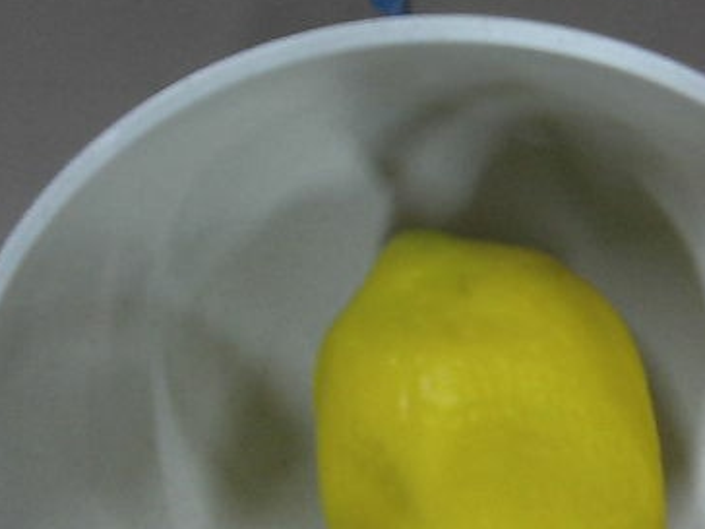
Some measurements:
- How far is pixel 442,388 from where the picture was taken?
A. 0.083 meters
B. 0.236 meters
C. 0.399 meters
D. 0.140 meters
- D. 0.140 meters
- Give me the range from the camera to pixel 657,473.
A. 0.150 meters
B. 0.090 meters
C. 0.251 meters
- A. 0.150 meters
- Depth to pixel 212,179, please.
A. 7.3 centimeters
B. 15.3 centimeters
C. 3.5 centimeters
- B. 15.3 centimeters
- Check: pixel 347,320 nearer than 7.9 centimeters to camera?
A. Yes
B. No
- B. No
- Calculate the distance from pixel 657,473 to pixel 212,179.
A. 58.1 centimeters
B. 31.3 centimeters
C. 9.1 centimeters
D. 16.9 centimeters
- C. 9.1 centimeters
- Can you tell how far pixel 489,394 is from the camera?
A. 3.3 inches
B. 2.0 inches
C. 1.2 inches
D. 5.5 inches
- D. 5.5 inches
